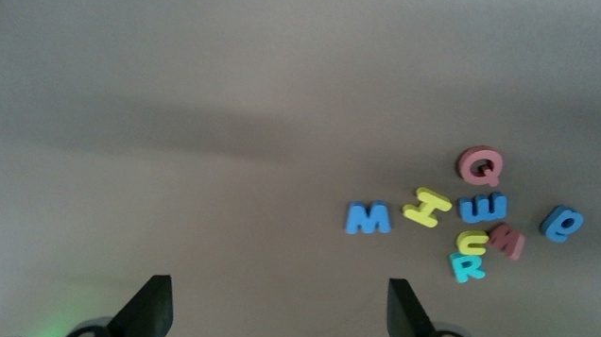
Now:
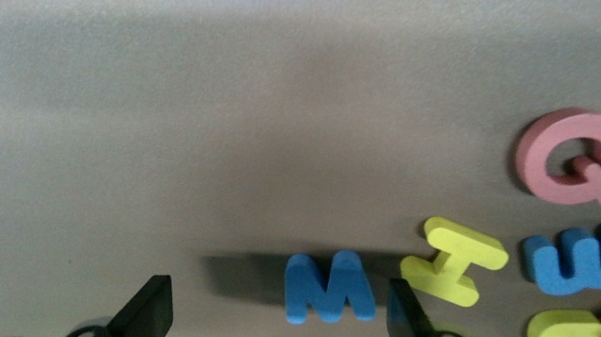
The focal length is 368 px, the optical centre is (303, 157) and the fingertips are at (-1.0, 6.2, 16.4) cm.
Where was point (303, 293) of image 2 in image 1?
[357, 219]
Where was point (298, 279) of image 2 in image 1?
[355, 214]
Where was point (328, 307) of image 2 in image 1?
[368, 226]
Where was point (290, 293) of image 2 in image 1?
[351, 219]
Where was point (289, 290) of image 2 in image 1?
[351, 218]
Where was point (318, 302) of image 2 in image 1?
[364, 224]
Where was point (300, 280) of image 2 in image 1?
[356, 214]
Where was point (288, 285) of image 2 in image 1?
[351, 216]
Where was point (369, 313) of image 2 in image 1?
[387, 229]
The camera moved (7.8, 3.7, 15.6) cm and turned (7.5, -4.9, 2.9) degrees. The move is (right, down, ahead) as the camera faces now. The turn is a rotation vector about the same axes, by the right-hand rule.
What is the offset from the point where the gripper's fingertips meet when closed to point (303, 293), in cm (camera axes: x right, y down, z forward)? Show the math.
In image 1: (357, 219)
Lens distortion: small
With the camera's turn undone = (357, 219) rotated by (-7.5, 4.9, -2.9) degrees = (396, 268)
Parallax in x = 396 − 303 = 93 px
Pixels from centre = 396 − 303 = 93 px
Depth = (focal length × move right − pixels from centre × move ahead) / parallax = (368 × 7.8 − 93 × 15.6) / 93 = (2870.4 − 1450.8) / 93 = 1419.6 / 93 = 15.3 cm
Right of the camera = (x − centre x) × depth / focal length = (303 − 303) × 15.3 / 368 = 0.0 cm
Down from the camera = (y − centre y) × depth / focal length = (293 − 157) × 15.3 / 368 = 5.7 cm
From the fingertips = (right, down, depth) − fingertips = (0.0, 5.7, 15.3) − (-1.0, 6.2, 16.4) = (1.0, -0.5, -1.1) cm
If I closed now, would that point be between the fingertips? yes
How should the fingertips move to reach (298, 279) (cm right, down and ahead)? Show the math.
In image 1: (355, 214)
Lens distortion: small
With the camera's turn undone = (355, 214) rotated by (-7.5, 4.9, -2.9) degrees = (394, 262)
Parallax in x = 394 − 298 = 96 px
Pixels from centre = 394 − 303 = 91 px
Depth = (focal length × move right − pixels from centre × move ahead) / parallax = (368 × 7.8 − 91 × 15.6) / 96 = (2870.4 − 1419.6) / 96 = 1450.8 / 96 = 15.1 cm
Right of the camera = (x − centre x) × depth / focal length = (298 − 303) × 15.1 / 368 = -0.2 cm
Down from the camera = (y − centre y) × depth / focal length = (279 − 157) × 15.1 / 368 = 5.0 cm
From the fingertips = (right, down, depth) − fingertips = (-0.2, 5.0, 15.1) − (-1.0, 6.2, 16.4) = (0.8, -1.2, -1.3) cm
If I closed now, would that point be between the fingertips? maybe
